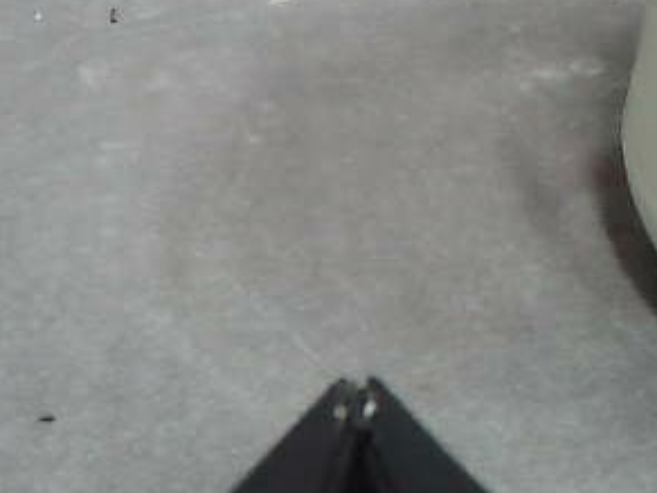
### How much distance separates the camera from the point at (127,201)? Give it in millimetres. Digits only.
352

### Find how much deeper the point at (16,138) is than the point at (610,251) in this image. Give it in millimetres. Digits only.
59

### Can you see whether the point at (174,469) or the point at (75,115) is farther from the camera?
point at (75,115)

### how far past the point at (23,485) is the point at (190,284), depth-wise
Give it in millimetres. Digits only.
59

